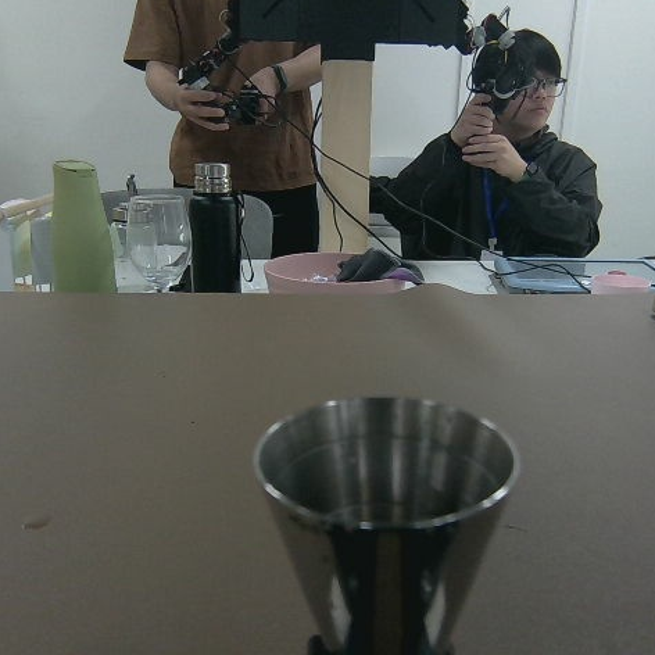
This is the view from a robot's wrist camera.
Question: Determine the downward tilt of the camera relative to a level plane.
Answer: 18°.

